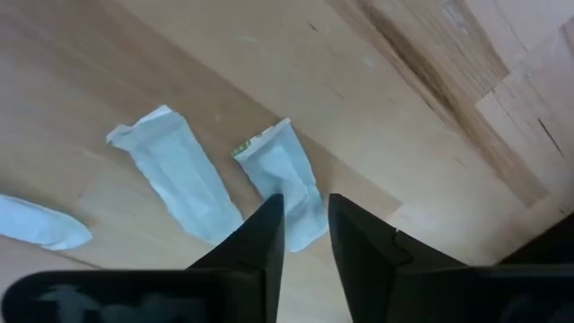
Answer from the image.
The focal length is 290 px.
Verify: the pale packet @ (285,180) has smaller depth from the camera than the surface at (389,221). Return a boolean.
True
